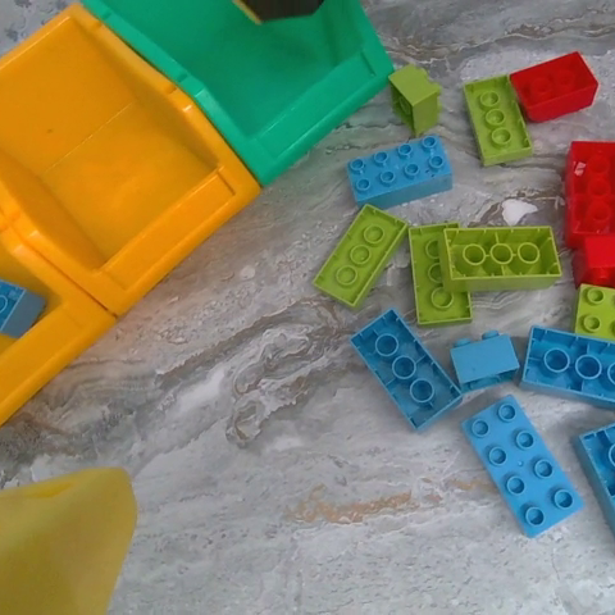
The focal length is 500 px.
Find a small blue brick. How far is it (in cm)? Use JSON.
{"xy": [411, 172], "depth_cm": 31.9}
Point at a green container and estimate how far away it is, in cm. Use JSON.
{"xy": [274, 83], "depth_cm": 38.5}
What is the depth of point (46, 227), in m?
0.289
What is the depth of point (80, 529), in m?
0.079
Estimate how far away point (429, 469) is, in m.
0.275
